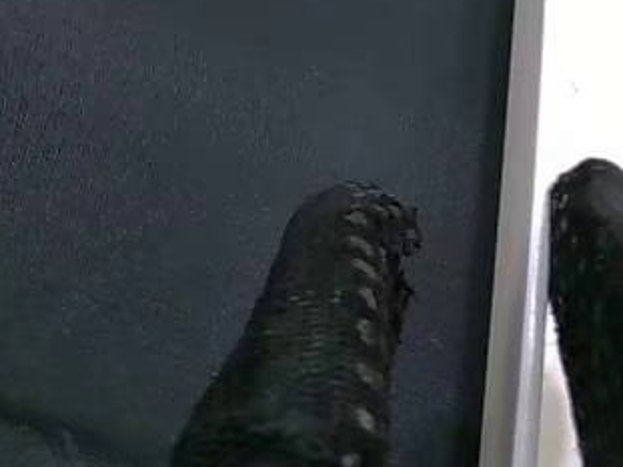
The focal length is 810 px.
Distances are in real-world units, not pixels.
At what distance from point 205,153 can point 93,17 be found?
1.69 inches

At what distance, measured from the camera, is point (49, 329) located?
0.464 ft

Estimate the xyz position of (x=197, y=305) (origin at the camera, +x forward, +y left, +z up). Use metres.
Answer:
(0.142, 0.019, -0.012)

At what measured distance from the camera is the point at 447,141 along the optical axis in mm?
160

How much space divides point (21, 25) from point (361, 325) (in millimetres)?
131

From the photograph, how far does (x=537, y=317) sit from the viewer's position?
103 mm

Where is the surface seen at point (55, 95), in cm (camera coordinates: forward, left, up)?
(16.4, 5.0, 2.7)

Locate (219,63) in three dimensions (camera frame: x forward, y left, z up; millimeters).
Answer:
(169, 19, 35)

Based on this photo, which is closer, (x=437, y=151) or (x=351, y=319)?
(x=351, y=319)

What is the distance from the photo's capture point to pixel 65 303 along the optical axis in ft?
0.47

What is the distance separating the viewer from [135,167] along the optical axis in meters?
0.16

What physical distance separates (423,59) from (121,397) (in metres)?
0.09

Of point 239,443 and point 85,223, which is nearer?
point 239,443

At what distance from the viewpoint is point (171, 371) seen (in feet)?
0.45

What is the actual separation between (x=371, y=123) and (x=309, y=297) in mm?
95

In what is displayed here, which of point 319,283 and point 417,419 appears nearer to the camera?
point 319,283

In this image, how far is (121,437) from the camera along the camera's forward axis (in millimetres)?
131

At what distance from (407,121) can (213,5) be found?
51 mm

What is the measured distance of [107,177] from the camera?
0.508 ft

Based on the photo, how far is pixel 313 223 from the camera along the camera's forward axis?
3.45 inches

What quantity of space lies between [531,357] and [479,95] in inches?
3.09
